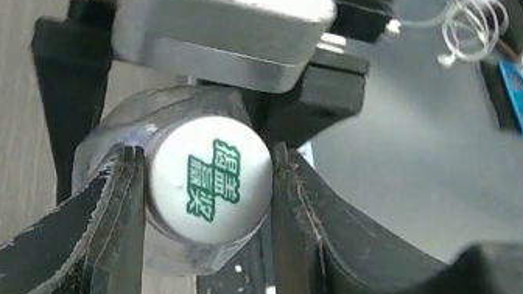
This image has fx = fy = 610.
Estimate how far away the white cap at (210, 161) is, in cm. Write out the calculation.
True span ≈ 2.8 cm
Endpoints: (210, 117), (210, 243)
Span in pixels = 243 - 117 = 126 px
Distance from the camera = focal length * true span / span in pixels = 610 * 2.8 / 126 = 13.6 cm
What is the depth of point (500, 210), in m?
0.67
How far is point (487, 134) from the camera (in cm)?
73.5
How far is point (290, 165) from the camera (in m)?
0.14
